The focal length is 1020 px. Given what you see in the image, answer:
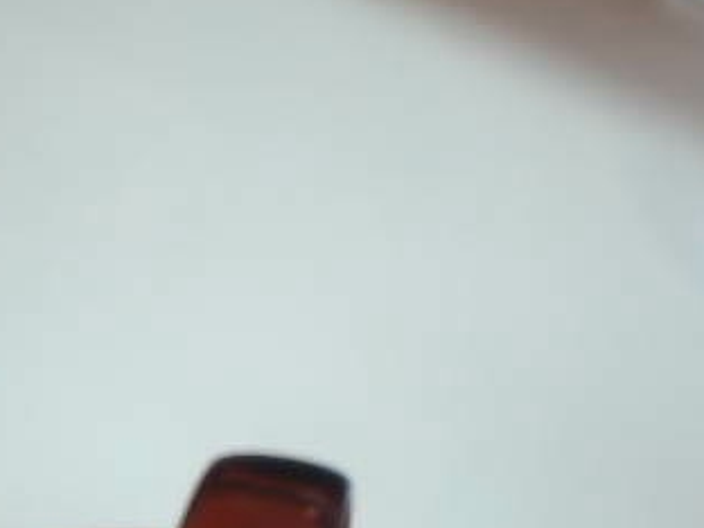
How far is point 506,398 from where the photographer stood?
12.29 inches

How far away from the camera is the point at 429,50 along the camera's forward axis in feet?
1.38

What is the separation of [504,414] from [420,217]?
8.0cm

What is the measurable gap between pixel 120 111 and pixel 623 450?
19.5 centimetres

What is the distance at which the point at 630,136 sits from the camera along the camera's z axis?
0.42 meters

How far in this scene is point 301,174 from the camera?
1.155 feet

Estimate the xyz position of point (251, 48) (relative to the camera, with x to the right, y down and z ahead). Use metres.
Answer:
(-0.038, -0.081, 0.390)

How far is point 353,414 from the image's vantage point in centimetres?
29.2

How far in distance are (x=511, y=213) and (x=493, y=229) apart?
12mm

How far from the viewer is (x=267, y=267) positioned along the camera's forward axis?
32.0 centimetres

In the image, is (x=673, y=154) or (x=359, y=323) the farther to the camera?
(x=673, y=154)

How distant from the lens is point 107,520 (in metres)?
0.25

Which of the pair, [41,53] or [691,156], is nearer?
[41,53]

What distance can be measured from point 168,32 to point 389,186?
0.10 m

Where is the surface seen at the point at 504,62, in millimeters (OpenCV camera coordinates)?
(61, -82, 430)

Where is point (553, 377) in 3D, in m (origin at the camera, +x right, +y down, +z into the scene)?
(0.063, 0.036, 0.323)

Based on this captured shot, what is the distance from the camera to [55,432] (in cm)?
26.1

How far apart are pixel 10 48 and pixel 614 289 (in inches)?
8.77

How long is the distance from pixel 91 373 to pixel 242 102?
13.1 centimetres

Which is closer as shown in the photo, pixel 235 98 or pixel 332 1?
pixel 235 98

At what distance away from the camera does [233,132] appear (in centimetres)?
35.7

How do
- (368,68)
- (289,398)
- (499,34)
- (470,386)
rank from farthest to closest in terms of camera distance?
1. (499,34)
2. (368,68)
3. (470,386)
4. (289,398)

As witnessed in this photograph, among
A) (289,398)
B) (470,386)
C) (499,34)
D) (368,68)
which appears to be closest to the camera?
(289,398)
